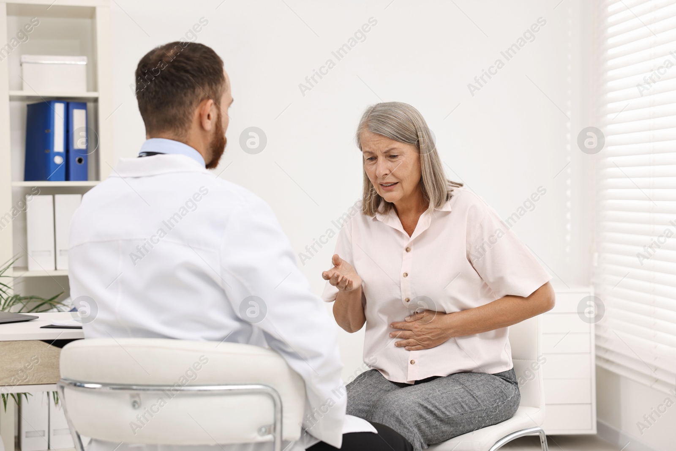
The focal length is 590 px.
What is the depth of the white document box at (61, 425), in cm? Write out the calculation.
Edges: (53, 391), (53, 449)
True span ≈ 28.0 cm
Span in the image = 449 - 391 = 58 px
Distance = focal length * true span / span in the image = 590 * 28.0 / 58 = 284.8 cm
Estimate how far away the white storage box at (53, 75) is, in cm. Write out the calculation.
Edges: (22, 73), (86, 74)
True span ≈ 29.9 cm
Span in the image = sqrt((86 - 22)^2 + (74 - 73)^2) = 64 px
Distance = focal length * true span / span in the image = 590 * 29.9 / 64 = 275.6 cm
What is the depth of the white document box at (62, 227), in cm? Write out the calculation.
Edges: (66, 194), (66, 269)
True span ≈ 35.3 cm
Span in the image = 269 - 194 = 75 px
Distance = focal length * true span / span in the image = 590 * 35.3 / 75 = 277.7 cm
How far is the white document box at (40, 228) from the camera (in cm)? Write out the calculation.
Edges: (39, 195), (41, 270)
True span ≈ 34.8 cm
Span in the image = sqrt((41 - 39)^2 + (270 - 195)^2) = 75 px
Distance = focal length * true span / span in the image = 590 * 34.8 / 75 = 273.8 cm
